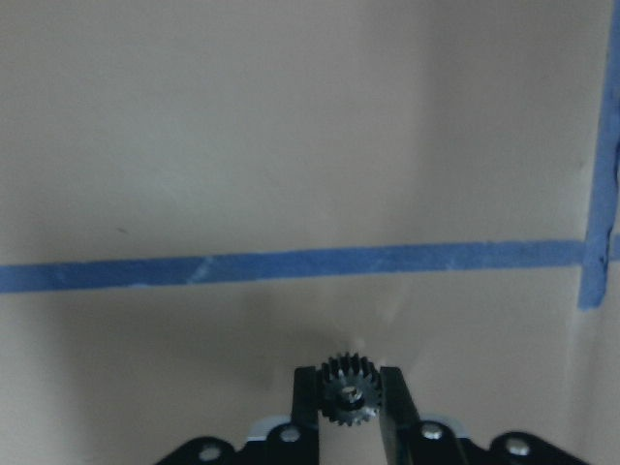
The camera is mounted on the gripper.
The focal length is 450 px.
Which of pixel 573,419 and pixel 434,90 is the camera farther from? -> The farther one is pixel 573,419.
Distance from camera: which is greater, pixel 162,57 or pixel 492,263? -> Pixel 492,263, it's more distant.
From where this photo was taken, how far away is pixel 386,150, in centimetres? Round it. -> About 15 centimeters.
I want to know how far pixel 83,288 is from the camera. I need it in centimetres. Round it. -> It's 16 centimeters away.
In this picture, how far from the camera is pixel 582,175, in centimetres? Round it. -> That's 15 centimeters.
